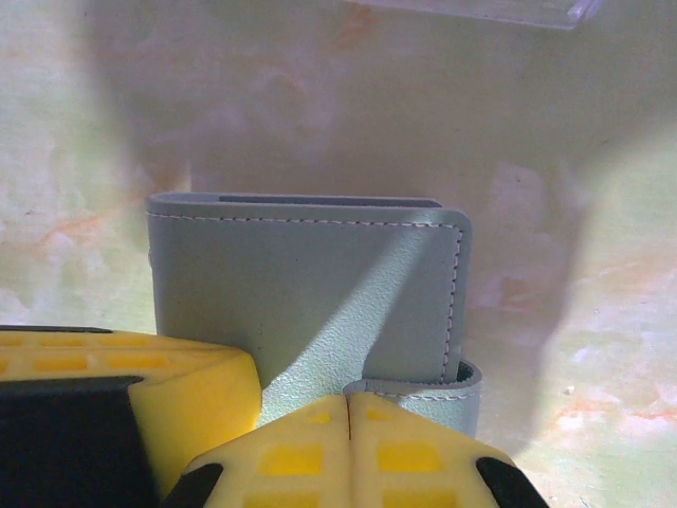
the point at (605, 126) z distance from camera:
9.6 cm.
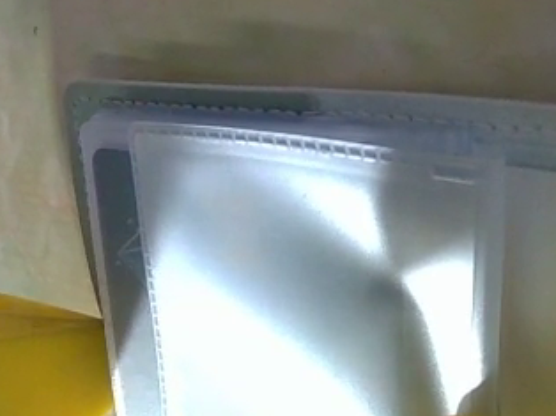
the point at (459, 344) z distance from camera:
8.8 cm.
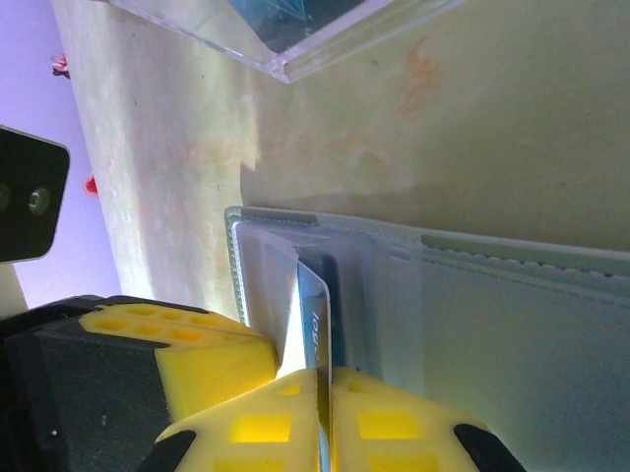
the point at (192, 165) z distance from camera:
19.7 cm.
